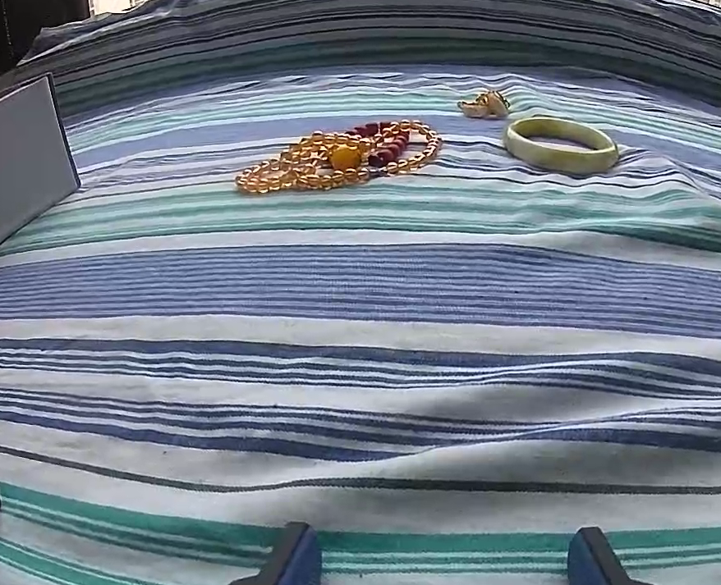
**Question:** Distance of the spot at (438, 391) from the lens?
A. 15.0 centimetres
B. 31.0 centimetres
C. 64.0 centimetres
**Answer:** A

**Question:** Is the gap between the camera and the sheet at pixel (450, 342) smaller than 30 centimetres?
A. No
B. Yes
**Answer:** B

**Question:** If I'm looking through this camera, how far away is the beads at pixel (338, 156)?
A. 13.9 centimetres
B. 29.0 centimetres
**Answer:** B

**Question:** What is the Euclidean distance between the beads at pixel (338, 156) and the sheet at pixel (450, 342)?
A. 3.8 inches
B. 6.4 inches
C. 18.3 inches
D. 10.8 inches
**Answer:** B

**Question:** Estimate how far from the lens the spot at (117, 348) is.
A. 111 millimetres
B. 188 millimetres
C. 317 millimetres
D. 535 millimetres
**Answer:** B

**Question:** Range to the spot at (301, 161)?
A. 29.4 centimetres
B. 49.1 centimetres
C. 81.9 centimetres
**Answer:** A

